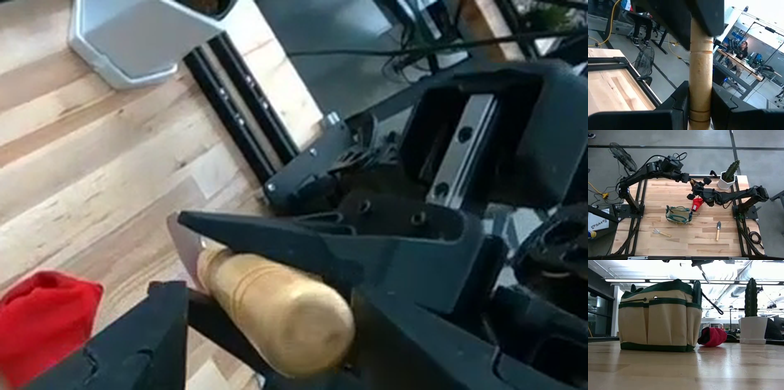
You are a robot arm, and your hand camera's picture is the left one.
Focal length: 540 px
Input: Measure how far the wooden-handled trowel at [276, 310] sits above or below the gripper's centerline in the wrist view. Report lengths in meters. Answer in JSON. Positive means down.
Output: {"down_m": -0.009}
